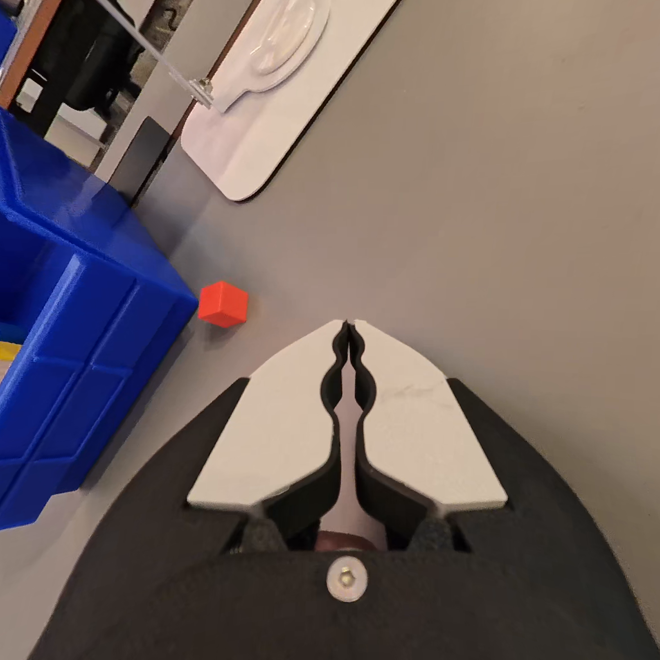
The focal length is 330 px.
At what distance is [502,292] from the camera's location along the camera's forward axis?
4.99 inches

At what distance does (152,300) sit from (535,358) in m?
0.203

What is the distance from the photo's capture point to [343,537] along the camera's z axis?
0.134 metres

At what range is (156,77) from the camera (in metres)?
0.432

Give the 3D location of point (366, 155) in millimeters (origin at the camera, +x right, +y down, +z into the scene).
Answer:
(21, -97, 191)

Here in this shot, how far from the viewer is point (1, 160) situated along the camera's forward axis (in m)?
0.208

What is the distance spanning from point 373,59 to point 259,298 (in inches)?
6.35

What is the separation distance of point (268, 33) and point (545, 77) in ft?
0.728

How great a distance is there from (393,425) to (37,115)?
5.596 feet

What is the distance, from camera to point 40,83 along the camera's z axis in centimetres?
168.5

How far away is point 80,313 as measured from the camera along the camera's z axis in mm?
185

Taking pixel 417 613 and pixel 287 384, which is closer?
pixel 417 613

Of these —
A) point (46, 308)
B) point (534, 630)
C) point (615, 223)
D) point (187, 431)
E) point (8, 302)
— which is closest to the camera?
point (534, 630)

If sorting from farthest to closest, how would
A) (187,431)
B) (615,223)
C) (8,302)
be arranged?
(8,302) → (615,223) → (187,431)

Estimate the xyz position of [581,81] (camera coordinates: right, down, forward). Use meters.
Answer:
(0.102, -0.099, 0.133)

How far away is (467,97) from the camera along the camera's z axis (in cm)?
16.3

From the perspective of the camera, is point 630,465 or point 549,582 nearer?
point 549,582

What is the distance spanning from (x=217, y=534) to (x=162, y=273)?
0.705 feet

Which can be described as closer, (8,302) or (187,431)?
(187,431)

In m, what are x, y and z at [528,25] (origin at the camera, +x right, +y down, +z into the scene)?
(0.091, -0.138, 0.155)

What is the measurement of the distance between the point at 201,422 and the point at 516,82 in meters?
0.189

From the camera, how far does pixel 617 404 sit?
0.317 feet

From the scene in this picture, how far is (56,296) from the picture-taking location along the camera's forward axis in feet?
0.588
